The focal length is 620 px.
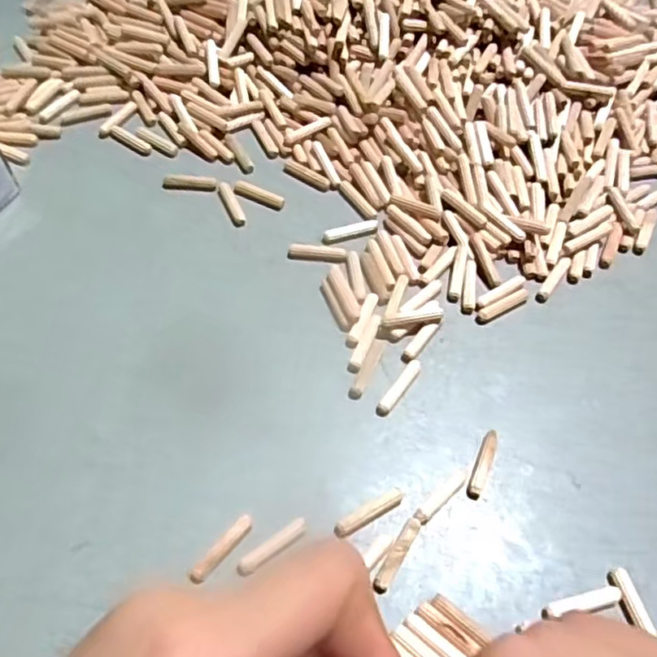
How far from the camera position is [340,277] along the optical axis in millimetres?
307

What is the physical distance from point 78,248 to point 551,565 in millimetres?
268

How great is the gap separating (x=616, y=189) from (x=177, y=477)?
0.269 meters

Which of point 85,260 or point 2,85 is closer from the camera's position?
point 85,260

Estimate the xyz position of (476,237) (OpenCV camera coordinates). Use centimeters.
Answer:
(7.5, -4.7, 31.6)

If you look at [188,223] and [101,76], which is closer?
[188,223]

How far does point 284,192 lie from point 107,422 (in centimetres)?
15.4

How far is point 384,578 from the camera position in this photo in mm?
235

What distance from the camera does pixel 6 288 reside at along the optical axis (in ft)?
1.009

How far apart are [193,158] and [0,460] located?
190 millimetres

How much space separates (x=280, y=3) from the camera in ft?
1.227

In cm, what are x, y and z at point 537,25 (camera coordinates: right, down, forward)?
(12.4, -18.0, 36.9)

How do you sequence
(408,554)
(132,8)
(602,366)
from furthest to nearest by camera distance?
1. (132,8)
2. (602,366)
3. (408,554)

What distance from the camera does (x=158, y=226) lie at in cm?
33.1

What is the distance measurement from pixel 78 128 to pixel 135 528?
240mm

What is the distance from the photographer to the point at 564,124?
35.1 centimetres

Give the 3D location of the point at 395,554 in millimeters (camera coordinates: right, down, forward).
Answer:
(26, 87, 239)

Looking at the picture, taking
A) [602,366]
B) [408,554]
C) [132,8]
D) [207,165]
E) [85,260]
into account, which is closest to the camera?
[408,554]

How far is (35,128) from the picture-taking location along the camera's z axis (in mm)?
356

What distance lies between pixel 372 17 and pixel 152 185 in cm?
16.1

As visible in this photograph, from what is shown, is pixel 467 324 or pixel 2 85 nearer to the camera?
pixel 467 324

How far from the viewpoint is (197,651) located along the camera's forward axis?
14.2 centimetres

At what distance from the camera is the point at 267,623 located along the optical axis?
150 millimetres
